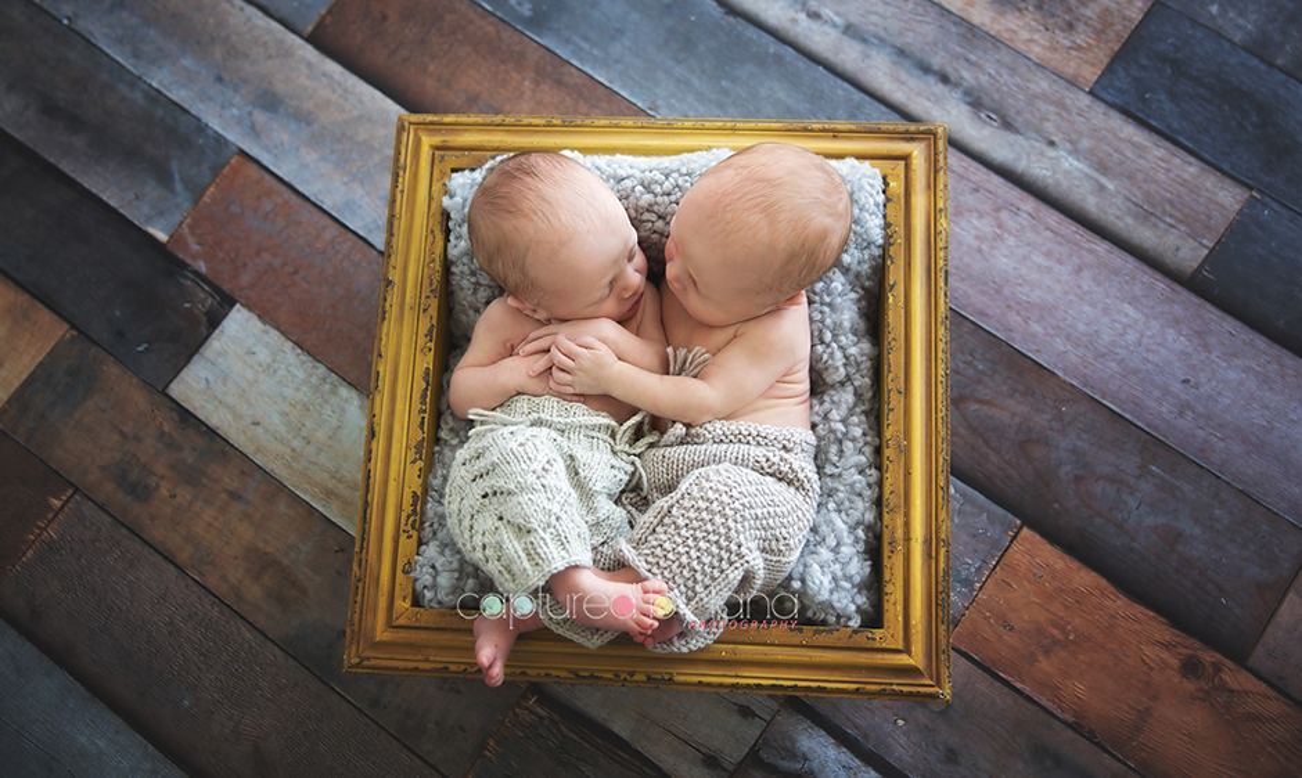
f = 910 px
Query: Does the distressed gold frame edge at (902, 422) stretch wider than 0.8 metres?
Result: no
